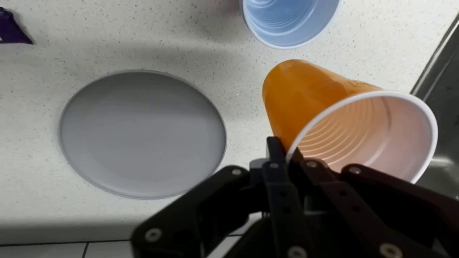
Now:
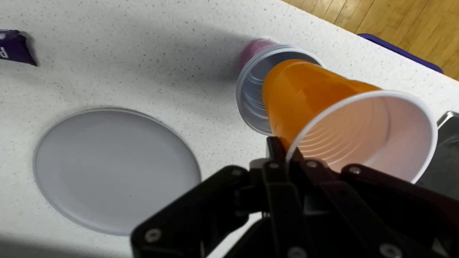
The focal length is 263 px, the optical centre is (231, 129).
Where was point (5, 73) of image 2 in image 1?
[5, 60]
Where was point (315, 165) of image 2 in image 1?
on the gripper
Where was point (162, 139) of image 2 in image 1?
[177, 94]
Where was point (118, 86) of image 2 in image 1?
[118, 47]
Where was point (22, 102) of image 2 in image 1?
[31, 86]
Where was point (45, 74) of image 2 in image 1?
[44, 51]
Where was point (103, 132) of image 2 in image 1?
[117, 100]
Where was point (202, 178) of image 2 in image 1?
[225, 126]
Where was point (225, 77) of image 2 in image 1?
[225, 10]
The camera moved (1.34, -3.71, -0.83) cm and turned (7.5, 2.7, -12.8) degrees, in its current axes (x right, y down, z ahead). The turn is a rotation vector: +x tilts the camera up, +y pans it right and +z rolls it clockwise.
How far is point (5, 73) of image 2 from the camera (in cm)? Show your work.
Same point in image 1: (5, 60)
Lens distortion: small
Corrected for the turn = (5, 60) rotated by (-7.5, -2.7, 12.8) degrees = (9, 44)
Parallax in y = 44 - 73 = -29 px
Pixels from centre = 44 - 129 = -85 px
Depth = (focal length * move down - pixels from centre * move ahead) / parallax = (263 * (-3.71) - (-85) * (-0.83)) / (-29) = (-975.73 - 70.55) / (-29) = -1046.28 / (-29) = 36.1 cm
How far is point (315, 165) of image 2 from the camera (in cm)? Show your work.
Same point in image 1: it moves with the camera, so can't triangulate
Depth ≈ 12.9 cm
